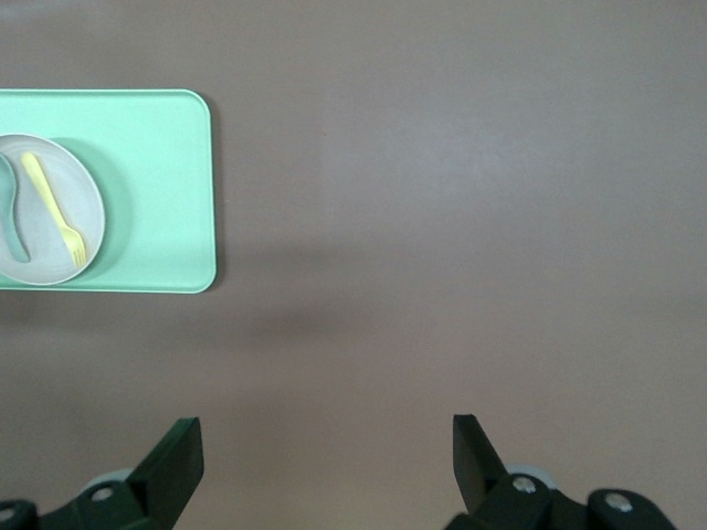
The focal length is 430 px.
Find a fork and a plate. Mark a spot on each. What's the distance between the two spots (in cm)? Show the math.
Fork: at (72, 237), depth ≈ 57.8 cm
Plate: at (72, 184), depth ≈ 57.0 cm
Gap across the image ≈ 7.1 cm
Depth gap = 57.8 - 57.0 = 0.8 cm
Distance = √(gap across the image² + depth gap²) = √(7.1² + 0.8²) = 7.1 cm
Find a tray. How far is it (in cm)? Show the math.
Position in the image: (140, 140)
Edge pixels: (108, 91), (108, 290)
Size in pixels = 290 - 91 = 199 px
Real size ≈ 26.7 cm
Distance = focal length × real size / size in pixels = 430 × 26.7 / 199 = 57.7 cm
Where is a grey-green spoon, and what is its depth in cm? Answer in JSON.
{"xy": [8, 182], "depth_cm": 55.8}
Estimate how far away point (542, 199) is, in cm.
54.3
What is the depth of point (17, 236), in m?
0.58
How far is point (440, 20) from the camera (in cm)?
51.5
